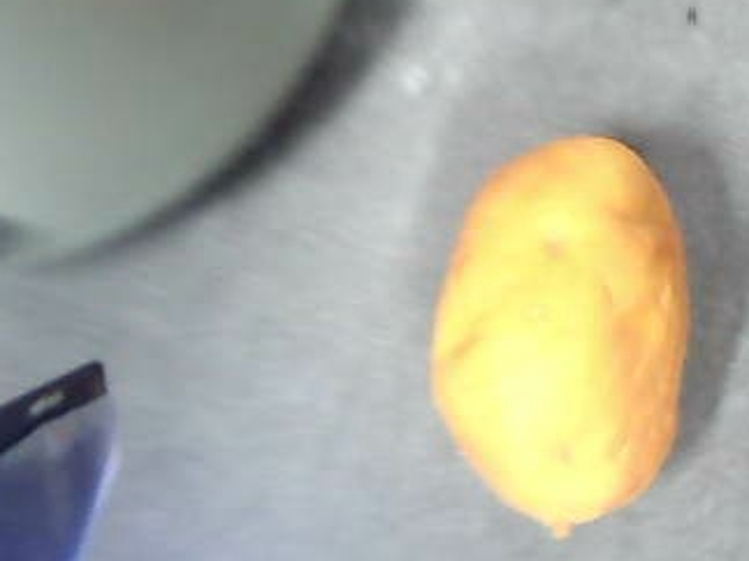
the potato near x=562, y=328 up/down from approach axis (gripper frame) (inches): down 1.6
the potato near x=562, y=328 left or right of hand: right
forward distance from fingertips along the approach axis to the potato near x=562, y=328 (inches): 3.6
